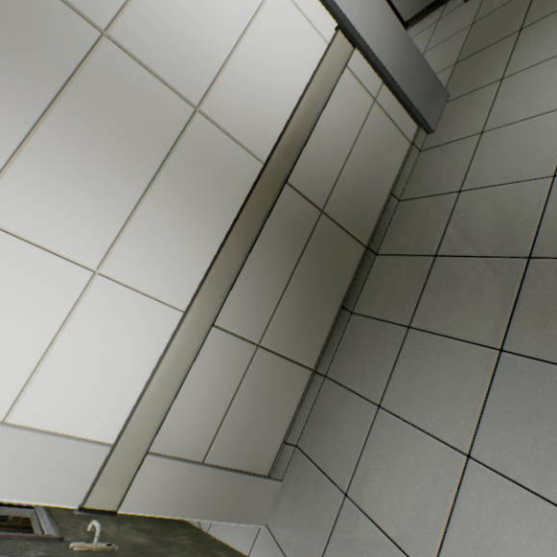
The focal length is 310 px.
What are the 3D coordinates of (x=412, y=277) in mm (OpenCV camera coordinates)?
(891, -10, 2042)

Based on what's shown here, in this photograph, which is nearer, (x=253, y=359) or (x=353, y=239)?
(x=253, y=359)

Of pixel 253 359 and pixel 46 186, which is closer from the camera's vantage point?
pixel 46 186

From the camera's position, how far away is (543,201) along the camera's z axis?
1.62 metres

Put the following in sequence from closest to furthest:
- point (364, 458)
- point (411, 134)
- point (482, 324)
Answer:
point (482, 324)
point (364, 458)
point (411, 134)

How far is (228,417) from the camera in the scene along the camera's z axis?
189cm

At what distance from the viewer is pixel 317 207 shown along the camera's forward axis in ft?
6.89

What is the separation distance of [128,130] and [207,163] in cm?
41

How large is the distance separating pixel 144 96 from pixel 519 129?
7.38 ft

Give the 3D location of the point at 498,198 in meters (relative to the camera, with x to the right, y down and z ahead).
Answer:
(1.32, -0.48, 1.82)

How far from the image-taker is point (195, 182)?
1666mm

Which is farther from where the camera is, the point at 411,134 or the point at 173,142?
the point at 411,134

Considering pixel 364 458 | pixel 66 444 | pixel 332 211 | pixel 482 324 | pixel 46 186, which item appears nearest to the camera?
pixel 46 186

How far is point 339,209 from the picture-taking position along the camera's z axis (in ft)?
7.22

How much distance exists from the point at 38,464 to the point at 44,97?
1.63 meters

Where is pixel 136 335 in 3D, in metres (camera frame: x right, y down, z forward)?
(-0.73, 0.29, 1.59)

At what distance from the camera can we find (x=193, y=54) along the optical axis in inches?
63.0

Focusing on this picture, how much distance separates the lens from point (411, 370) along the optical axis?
1.76 meters

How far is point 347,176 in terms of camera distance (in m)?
2.21

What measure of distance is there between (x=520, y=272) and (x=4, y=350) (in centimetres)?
243

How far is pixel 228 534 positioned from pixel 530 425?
6.87 ft

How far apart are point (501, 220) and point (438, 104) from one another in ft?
4.54

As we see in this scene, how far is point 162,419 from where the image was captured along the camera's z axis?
164cm
